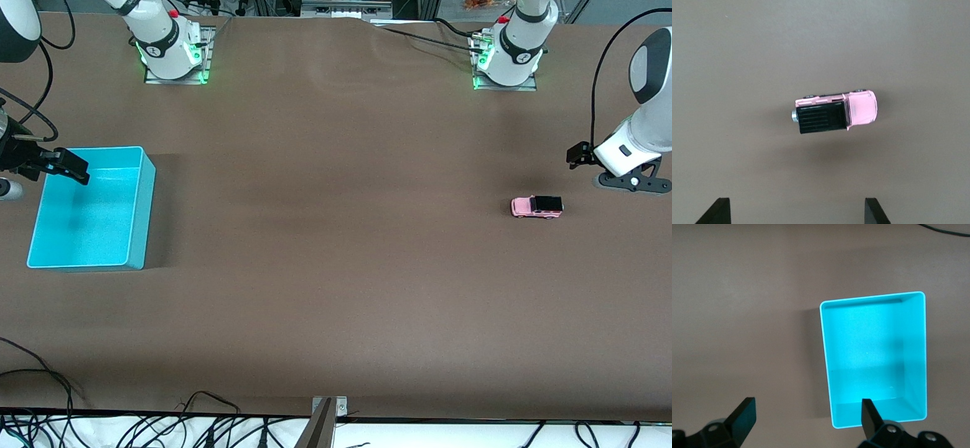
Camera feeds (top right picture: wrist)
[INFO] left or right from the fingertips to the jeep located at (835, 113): right
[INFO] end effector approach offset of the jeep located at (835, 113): 17.7 centimeters
